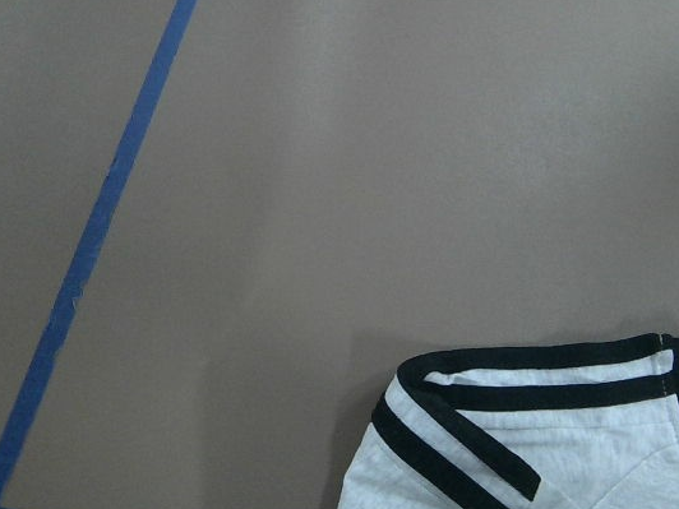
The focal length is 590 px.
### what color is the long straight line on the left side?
blue

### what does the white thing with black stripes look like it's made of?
fabric

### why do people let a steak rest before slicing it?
resting helps the meat hold on to its juices when it's cut.

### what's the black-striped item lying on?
it's lying on a plain greyish-brown surface.

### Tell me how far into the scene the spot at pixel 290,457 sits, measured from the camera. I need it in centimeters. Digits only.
25.8

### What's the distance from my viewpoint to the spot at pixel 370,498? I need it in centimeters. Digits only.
25.3

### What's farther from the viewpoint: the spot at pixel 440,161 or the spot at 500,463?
spot at pixel 440,161

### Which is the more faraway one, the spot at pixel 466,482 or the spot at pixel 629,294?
spot at pixel 629,294

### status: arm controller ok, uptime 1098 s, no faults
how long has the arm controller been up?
1098 s

